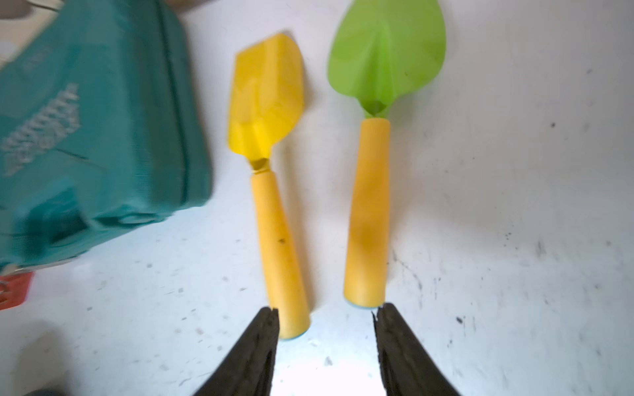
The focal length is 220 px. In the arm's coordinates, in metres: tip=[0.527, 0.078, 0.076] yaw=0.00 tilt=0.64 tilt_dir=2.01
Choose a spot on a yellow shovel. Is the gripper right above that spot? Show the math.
Yellow shovel: at (267, 91)
Spot straight below the gripper: (342, 292)
Error right in the image: about -0.049 m
Error up in the image: about 0.119 m
Image right, in the arm's axes = (cos(yaw), sin(yaw)) = (cos(0.00), sin(0.00)) = (1.000, 0.000)
Image up, in the arm's axes = (-sin(yaw), cos(yaw)) = (0.000, 1.000)
Move = error right * image right + error up * image up = -0.049 * (1.000, 0.000) + 0.119 * (0.000, 1.000) = (-0.049, 0.119) m
New position = tip + move = (0.527, 0.078) + (-0.049, 0.119) = (0.478, 0.197) m
Distance to move = sqrt((-0.049)^2 + 0.119^2) = 0.129 m
Lined up (within 0.02 m)? 0.129 >= 0.02, so no
